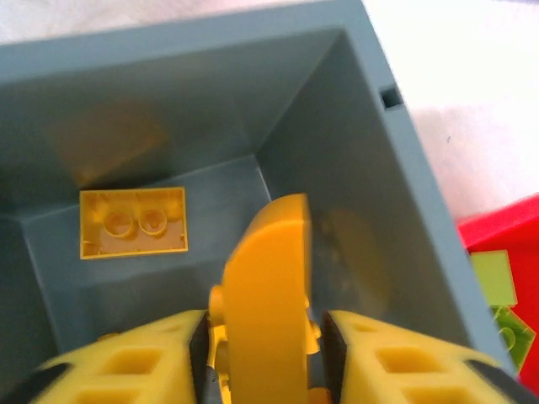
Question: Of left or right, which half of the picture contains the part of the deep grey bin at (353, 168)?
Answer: Right

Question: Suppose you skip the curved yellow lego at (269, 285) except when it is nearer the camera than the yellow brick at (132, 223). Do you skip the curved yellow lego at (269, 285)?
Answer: No

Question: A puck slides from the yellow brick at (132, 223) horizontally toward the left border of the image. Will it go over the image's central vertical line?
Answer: No

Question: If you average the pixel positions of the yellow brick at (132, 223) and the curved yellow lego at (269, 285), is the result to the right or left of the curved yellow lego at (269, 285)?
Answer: Left

